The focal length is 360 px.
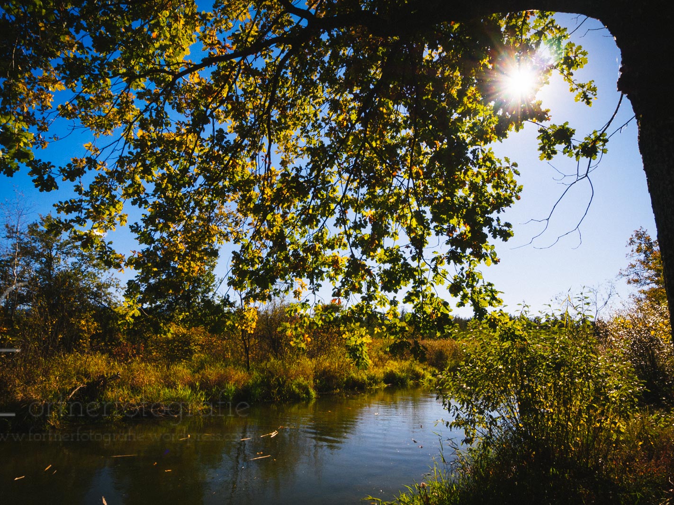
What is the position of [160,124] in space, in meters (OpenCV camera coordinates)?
(-2.38, -1.73, 4.83)

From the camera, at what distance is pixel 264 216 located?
4.51m

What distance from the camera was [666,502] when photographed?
15.0 ft

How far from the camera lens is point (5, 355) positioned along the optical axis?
427 inches

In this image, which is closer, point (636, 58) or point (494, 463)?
point (636, 58)

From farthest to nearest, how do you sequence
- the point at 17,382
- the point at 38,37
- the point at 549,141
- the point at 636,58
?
1. the point at 17,382
2. the point at 549,141
3. the point at 38,37
4. the point at 636,58

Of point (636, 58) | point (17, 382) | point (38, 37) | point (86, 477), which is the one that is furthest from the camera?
point (17, 382)

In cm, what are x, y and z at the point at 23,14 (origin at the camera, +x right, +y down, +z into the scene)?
(-311, -237, 352)

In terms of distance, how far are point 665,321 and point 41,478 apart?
1589 cm

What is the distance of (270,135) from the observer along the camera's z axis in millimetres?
5052

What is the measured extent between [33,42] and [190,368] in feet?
48.8

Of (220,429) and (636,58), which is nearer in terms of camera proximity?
(636,58)

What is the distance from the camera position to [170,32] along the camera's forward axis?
5.13m

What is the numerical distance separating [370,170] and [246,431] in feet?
28.5

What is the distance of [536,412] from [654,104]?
4622mm

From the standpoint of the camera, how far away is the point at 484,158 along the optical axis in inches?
193

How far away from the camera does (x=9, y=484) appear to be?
6.51m

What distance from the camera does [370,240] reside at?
5.01 meters

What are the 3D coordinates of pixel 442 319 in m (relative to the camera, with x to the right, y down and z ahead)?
(1.32, 0.84, 4.56)

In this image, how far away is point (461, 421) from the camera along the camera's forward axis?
5883 millimetres

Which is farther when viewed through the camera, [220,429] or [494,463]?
[220,429]

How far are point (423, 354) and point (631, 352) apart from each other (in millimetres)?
13122

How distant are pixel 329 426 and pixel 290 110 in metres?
9.37
